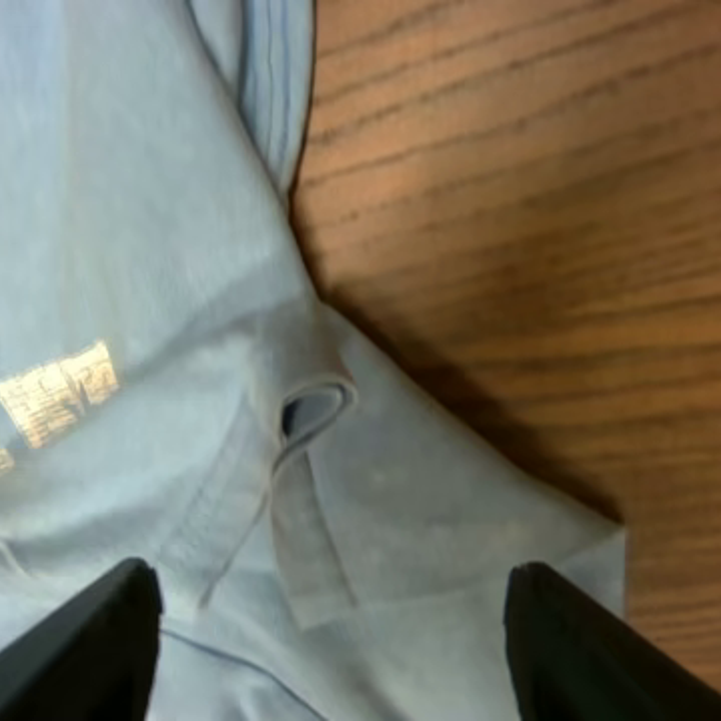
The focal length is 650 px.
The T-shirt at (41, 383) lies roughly 13 cm from the fingertips.
